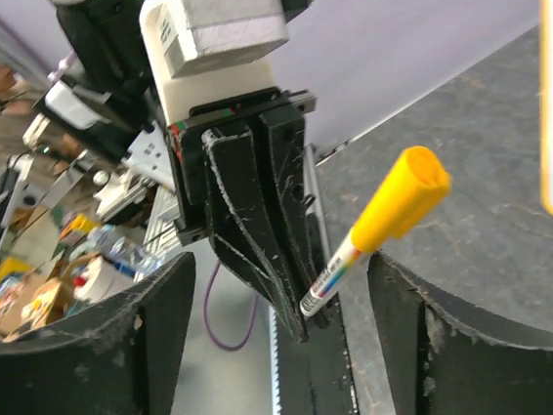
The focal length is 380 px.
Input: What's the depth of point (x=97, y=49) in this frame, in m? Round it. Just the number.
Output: 0.21
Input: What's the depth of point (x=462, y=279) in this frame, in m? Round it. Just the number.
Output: 0.46
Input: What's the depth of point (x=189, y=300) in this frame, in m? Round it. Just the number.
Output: 0.14
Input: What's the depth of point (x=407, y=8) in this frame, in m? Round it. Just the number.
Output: 0.66
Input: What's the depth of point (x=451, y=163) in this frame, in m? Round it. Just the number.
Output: 0.57
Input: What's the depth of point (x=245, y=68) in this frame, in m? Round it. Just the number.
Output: 0.18
